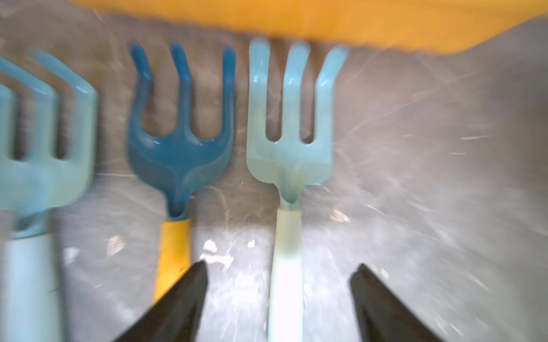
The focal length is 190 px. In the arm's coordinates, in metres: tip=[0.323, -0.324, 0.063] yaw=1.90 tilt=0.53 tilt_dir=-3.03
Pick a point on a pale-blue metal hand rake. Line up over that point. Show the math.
Pale-blue metal hand rake: pixel (288, 163)
Where the gripper would land: (266, 238)
Offset right in the picture ≈ 0.017 m
Offset up in the picture ≈ 0.055 m
Picture right, in the arm's axes = (cos(yaw), sin(yaw)) = (cos(1.90), sin(1.90)) = (-0.323, 0.946)
Picture up, in the arm's axes = (-sin(yaw), cos(yaw)) = (-0.946, -0.323)
Move = offset right × picture right + offset up × picture up = 0.017 × (-0.323, 0.946) + 0.055 × (-0.946, -0.323) = (-0.058, -0.002) m
Target = tip + move = (0.323, -0.324) + (-0.058, -0.002) = (0.265, -0.326) m
Distance to move = √((-0.058)² + (-0.002)²) = 0.058 m
Lined up before moving (within 0.02 m)? 0.058 ≥ 0.02, so no
